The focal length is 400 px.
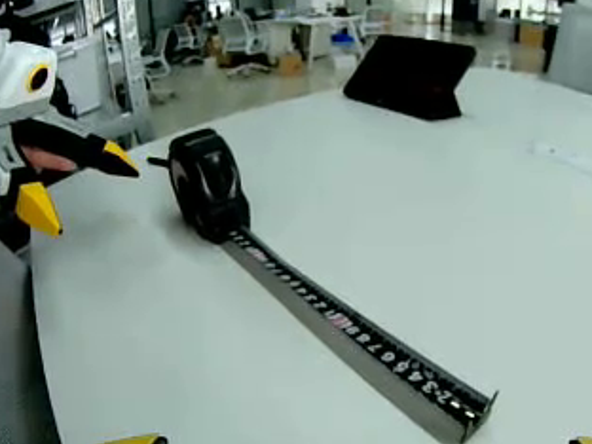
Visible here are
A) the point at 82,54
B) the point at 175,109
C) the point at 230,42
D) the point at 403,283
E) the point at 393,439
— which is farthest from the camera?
the point at 230,42

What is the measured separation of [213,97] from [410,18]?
3149 mm

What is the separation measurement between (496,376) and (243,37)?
5.30m

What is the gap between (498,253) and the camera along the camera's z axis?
0.928 feet

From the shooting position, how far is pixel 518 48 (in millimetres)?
4472

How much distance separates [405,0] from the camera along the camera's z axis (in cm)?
499.9

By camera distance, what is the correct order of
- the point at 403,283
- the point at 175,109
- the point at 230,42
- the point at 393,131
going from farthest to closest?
the point at 230,42
the point at 175,109
the point at 393,131
the point at 403,283

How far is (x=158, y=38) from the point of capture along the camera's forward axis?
503.6 centimetres

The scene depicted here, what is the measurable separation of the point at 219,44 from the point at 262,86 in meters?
1.56

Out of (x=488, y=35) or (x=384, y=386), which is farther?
(x=488, y=35)

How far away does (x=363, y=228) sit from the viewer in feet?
1.09

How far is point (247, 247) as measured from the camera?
1.024 feet

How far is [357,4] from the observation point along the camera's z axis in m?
5.07

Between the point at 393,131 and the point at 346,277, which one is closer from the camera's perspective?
the point at 346,277

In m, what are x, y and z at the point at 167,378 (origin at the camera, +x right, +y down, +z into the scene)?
(-0.079, 0.091, 0.219)

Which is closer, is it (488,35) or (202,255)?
(202,255)

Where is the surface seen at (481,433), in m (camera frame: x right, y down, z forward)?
(0.088, 0.105, 0.163)

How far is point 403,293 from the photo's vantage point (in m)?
0.26

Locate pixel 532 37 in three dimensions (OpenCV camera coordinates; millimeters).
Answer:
(3198, -2715, 4537)

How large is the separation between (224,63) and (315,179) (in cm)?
492.3

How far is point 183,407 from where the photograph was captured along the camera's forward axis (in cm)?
20.0

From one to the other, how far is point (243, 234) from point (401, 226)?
0.430 ft

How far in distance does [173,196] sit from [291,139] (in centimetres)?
18.5
